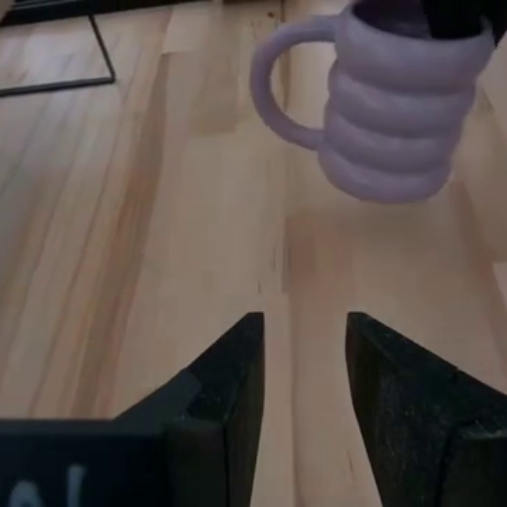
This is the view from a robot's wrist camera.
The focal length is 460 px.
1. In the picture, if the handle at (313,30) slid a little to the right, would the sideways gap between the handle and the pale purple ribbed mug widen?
no
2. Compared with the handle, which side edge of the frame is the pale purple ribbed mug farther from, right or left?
left
